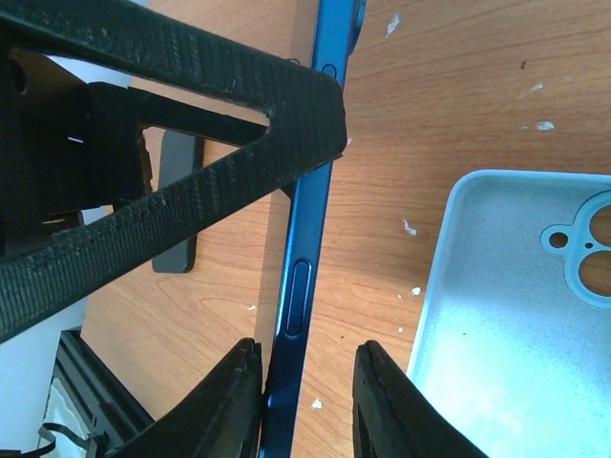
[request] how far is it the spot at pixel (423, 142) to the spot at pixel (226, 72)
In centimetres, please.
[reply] around 14.6 centimetres
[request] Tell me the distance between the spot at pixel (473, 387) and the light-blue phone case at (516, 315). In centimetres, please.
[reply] around 3.6 centimetres
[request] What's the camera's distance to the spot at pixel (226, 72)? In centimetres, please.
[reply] around 6.6 centimetres
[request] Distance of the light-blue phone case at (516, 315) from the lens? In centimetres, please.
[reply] around 14.8 centimetres
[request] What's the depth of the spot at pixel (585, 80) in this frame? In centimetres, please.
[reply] around 14.6 centimetres
